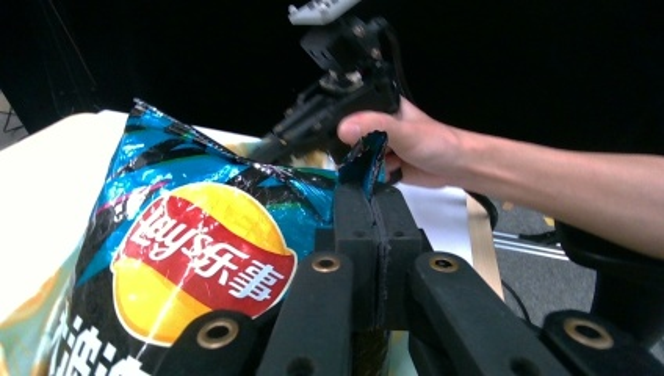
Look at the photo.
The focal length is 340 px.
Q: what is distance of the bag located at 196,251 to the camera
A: 0.106 m
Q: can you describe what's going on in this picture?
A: a black gripper in the foreground is pinching the top corner of a shiny lay's chip bag over a light-coloured table. behind it, a person's bare arm reaches in from the right, holding another black gripper-like device near the bag's top edge. the background is mostly dark, with a bit of grey floor on the right.
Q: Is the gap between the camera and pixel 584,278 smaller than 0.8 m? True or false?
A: False
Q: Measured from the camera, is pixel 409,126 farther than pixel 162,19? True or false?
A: False
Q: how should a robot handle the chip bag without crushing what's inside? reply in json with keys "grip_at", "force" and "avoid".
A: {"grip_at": "the flat top edge or a corner of the bag", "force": "gentle but firm enough not to slip", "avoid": "squeezing the middle of the bag or yanking the edge hard"}
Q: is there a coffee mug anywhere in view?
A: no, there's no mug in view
